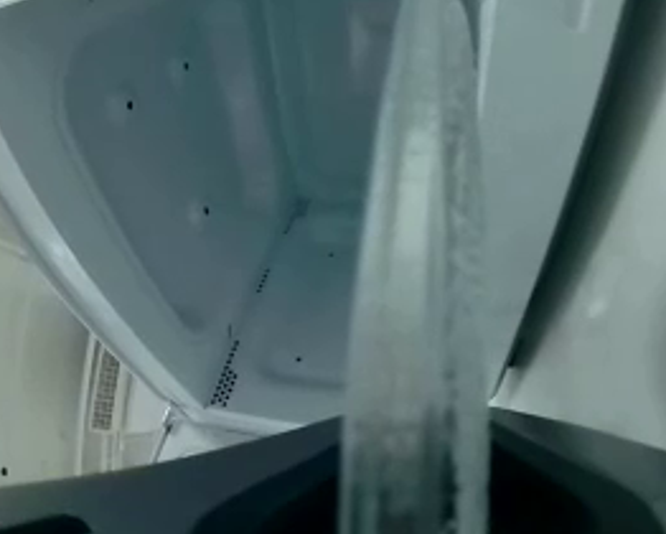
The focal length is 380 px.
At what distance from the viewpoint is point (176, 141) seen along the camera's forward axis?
0.27 m

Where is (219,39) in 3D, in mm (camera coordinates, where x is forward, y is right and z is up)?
(274, -96, 173)

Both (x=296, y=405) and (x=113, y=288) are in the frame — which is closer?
(x=113, y=288)

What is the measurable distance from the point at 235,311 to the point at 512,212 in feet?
0.93

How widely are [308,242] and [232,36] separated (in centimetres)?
21.6

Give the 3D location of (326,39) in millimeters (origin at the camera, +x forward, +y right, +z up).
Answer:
(310, -14, 201)

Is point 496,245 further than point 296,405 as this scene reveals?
No

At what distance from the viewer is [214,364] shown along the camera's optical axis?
1.005 ft

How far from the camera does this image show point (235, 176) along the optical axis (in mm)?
349

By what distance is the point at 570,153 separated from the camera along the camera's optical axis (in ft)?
0.26

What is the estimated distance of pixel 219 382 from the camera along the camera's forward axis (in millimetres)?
311

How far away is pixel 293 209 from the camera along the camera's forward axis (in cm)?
43.7

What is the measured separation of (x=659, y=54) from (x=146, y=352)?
0.28 metres

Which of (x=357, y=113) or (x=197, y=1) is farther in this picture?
(x=357, y=113)

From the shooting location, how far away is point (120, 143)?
0.688 ft

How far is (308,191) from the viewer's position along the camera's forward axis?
0.44 metres

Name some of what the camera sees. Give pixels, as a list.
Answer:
- plate (407, 352)

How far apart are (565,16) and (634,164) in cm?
5.0
